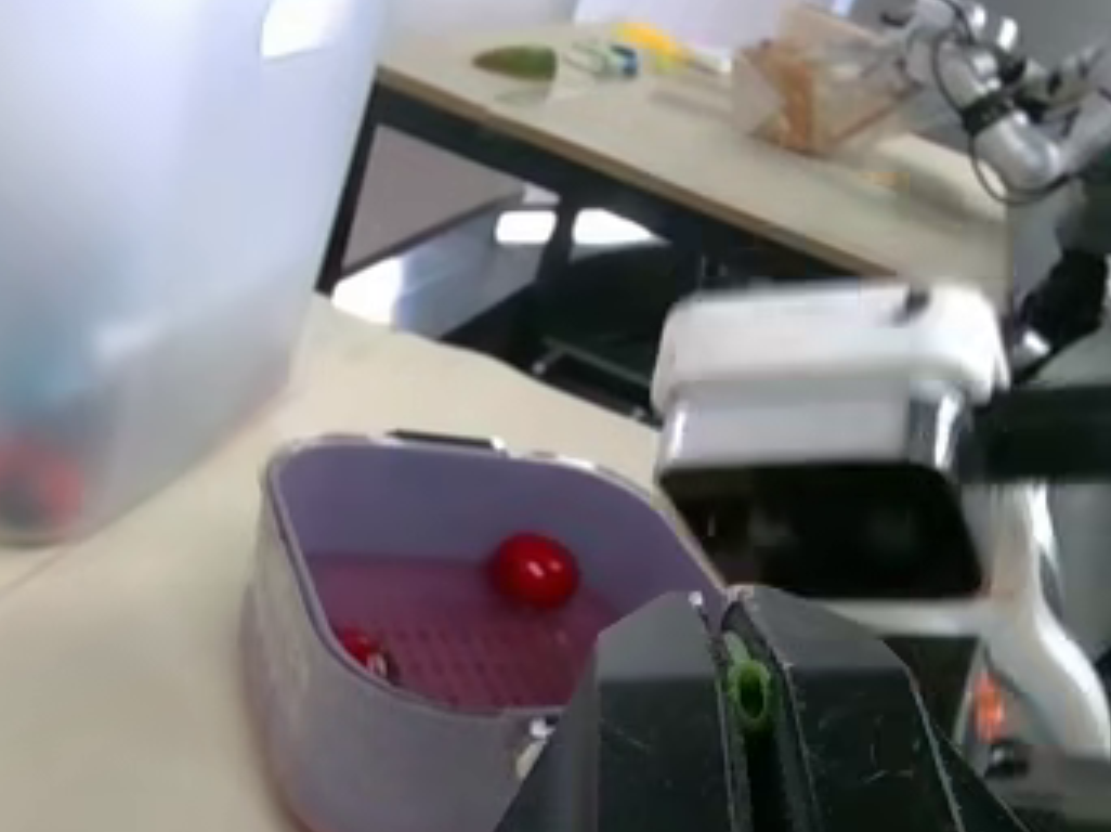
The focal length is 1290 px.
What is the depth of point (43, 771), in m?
0.367
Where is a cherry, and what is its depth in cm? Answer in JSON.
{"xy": [524, 573], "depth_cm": 45.3}
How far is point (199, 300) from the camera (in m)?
0.470
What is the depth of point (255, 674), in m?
0.394
